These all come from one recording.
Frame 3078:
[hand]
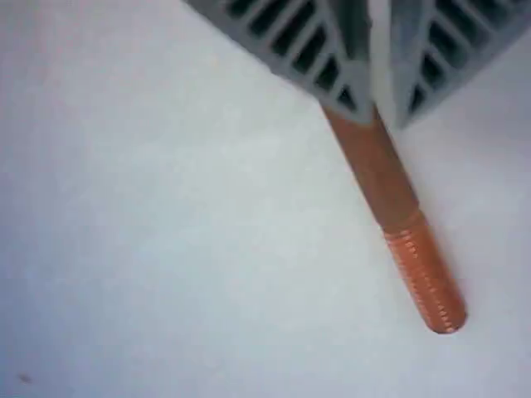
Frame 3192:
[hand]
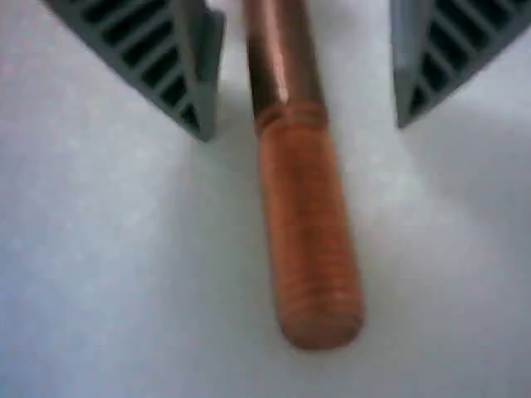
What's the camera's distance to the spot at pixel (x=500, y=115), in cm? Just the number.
9.8

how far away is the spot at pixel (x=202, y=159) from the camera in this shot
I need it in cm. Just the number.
10.7

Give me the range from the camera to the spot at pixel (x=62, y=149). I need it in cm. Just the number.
10.9

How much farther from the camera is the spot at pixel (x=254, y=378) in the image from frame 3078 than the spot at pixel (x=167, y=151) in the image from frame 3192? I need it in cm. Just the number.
4.5

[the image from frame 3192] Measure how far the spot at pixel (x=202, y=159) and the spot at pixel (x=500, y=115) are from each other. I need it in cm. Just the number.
8.0

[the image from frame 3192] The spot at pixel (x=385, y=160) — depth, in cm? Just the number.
10.2

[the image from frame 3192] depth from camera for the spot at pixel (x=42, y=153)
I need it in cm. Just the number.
10.9

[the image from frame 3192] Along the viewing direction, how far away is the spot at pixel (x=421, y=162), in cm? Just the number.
10.2

